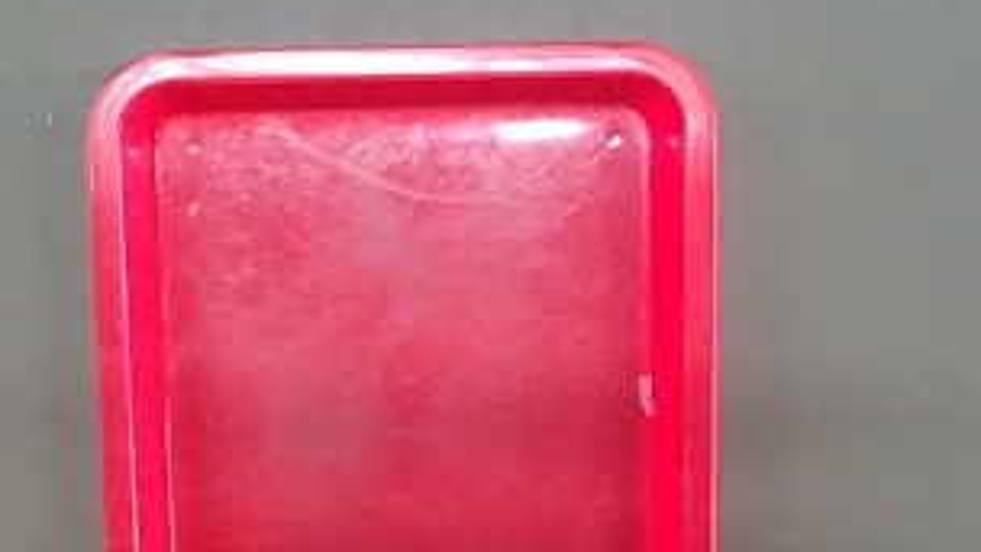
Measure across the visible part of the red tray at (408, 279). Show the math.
True size: about 26.3 cm
Edge pixels: (105, 431), (715, 420)
Size in the image = sqrt((715 - 105)^2 + (431 - 420)^2) = 610 px
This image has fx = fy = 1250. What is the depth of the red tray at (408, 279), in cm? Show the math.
Depth = focal length * true size / size in the image = 1250 * 26.3 / 610 = 53.9 cm
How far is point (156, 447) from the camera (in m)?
0.56
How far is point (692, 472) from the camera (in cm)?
54.2
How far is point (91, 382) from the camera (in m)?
0.57
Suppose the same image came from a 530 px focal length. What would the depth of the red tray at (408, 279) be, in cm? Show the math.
Depth = focal length * true size / size in the image = 530 * 26.3 / 610 = 22.9 cm
